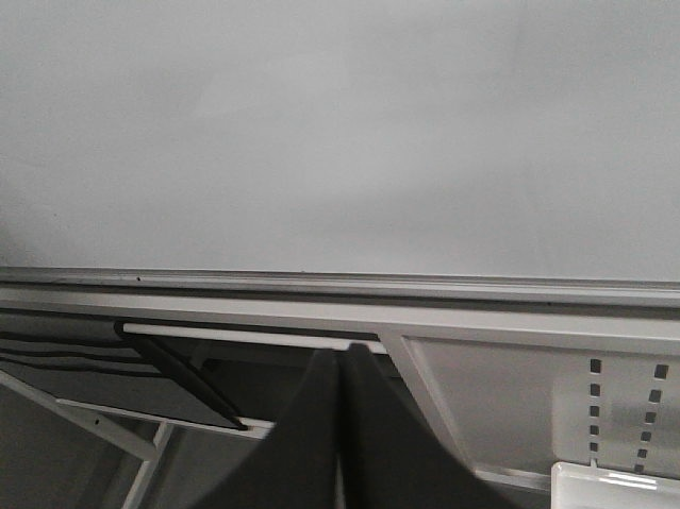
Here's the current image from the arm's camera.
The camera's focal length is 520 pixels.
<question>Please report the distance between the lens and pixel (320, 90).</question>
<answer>That's 227 millimeters.</answer>
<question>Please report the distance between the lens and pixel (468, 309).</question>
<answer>That's 354 millimeters.</answer>
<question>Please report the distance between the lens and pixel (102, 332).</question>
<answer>That's 572 millimeters.</answer>
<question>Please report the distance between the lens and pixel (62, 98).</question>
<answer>That's 276 millimeters.</answer>
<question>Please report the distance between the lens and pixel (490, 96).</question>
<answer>That's 208 millimeters.</answer>
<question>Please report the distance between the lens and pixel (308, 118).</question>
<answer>That's 242 millimeters.</answer>
